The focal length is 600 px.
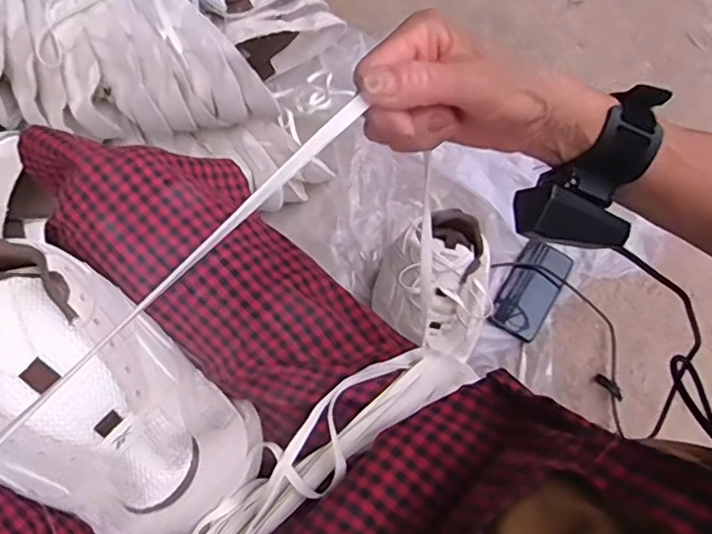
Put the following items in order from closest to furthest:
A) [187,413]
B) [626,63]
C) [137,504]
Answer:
[137,504] → [187,413] → [626,63]

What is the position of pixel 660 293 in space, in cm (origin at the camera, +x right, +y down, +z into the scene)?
(45.8, 3.9, 89.9)

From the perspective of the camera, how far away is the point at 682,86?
3.525ft

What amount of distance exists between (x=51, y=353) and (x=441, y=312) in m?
0.512

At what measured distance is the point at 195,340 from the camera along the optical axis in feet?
1.394

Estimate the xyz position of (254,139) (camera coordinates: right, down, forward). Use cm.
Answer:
(-14.2, -18.0, 83.9)

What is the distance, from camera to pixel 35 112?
0.743 meters

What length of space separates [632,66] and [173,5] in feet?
2.683

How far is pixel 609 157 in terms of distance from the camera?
0.337m

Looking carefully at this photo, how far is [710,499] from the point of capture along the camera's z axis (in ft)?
0.734

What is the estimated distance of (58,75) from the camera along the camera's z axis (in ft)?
2.362

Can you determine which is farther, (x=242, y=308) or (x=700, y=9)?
(x=700, y=9)

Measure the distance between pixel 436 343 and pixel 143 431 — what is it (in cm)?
47.4

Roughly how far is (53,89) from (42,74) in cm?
2.1

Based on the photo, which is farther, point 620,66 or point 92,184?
point 620,66

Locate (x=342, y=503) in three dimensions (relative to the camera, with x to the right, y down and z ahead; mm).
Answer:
(-8, 134, 336)

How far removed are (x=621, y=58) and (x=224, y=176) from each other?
90.4 cm

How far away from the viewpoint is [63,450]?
14.11 inches

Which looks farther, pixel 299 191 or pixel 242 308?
pixel 299 191

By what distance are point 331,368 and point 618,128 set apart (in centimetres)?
23.9

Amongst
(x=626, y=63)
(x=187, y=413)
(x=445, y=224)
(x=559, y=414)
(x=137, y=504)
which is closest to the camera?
(x=559, y=414)

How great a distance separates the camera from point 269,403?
0.422 m

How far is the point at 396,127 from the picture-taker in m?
0.300
